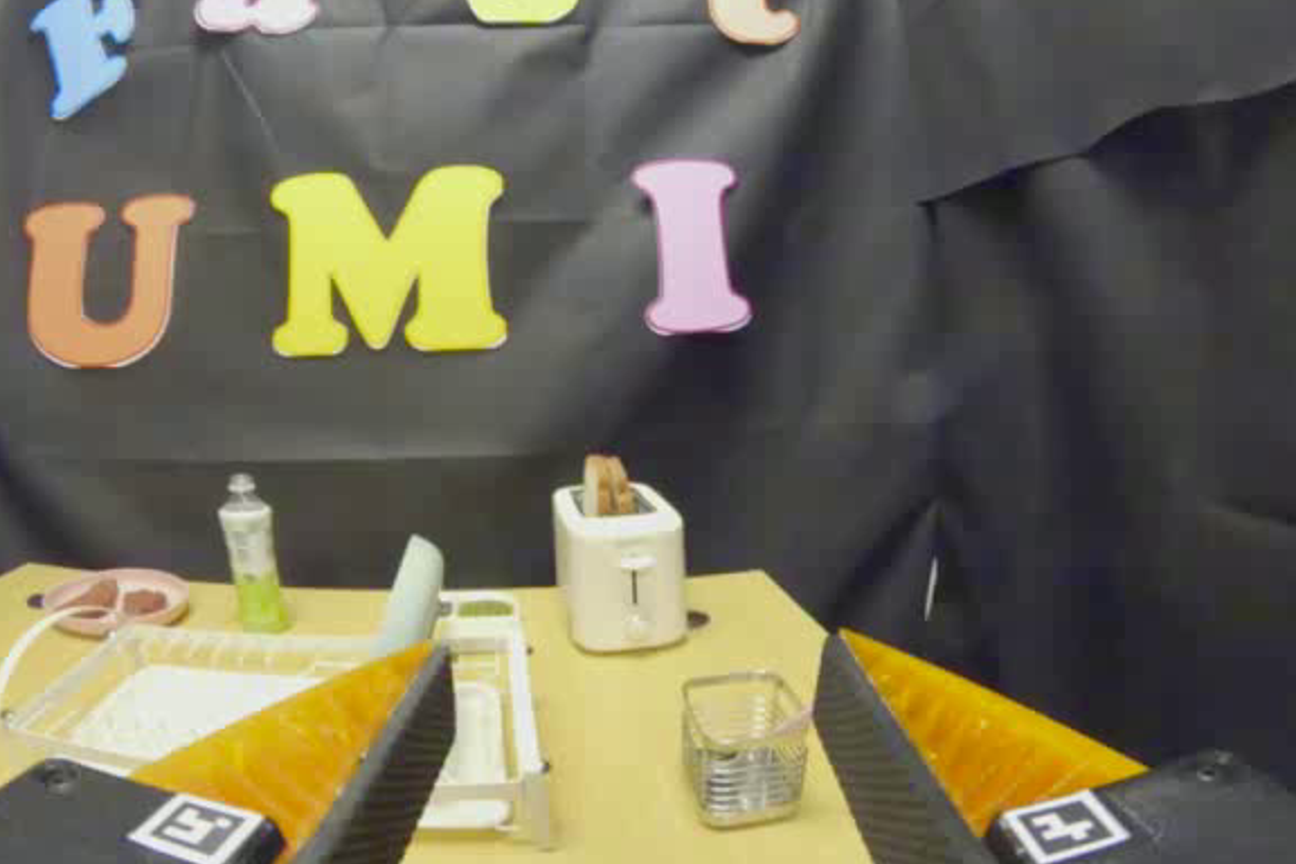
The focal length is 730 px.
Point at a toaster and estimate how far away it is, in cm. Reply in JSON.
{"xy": [622, 563], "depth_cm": 71.8}
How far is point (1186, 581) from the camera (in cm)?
59.0
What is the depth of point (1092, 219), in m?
0.76
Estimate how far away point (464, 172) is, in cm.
106.5
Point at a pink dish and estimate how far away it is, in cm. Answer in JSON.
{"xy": [118, 599], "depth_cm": 71.9}
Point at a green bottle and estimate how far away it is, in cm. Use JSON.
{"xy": [253, 559], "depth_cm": 73.1}
